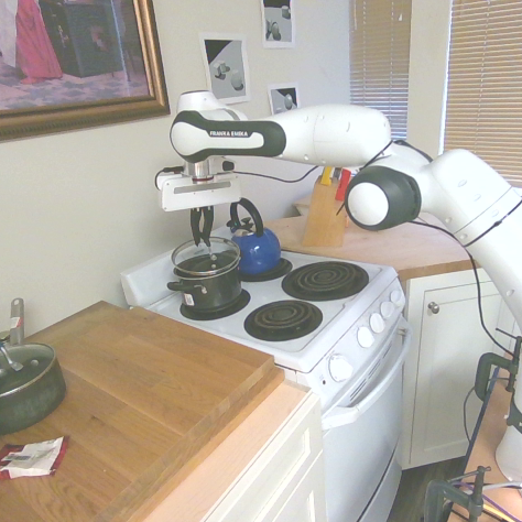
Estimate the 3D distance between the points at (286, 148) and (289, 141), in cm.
1.2
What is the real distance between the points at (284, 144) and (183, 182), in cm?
32.2
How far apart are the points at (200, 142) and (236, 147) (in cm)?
7.6
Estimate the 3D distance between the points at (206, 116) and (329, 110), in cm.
25.0
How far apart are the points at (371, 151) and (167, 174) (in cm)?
48.3
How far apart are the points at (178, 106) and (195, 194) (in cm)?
19.4
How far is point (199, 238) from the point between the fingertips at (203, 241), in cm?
2.2
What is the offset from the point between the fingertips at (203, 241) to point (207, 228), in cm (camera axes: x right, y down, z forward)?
1.4, -3.1, -1.9
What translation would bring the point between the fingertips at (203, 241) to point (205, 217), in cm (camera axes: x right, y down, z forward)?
1.1, -5.7, -3.3
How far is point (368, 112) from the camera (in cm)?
70.8
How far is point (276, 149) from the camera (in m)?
0.76
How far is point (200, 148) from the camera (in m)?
0.83
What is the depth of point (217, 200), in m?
1.05
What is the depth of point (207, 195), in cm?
103.0
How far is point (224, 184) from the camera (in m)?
1.04
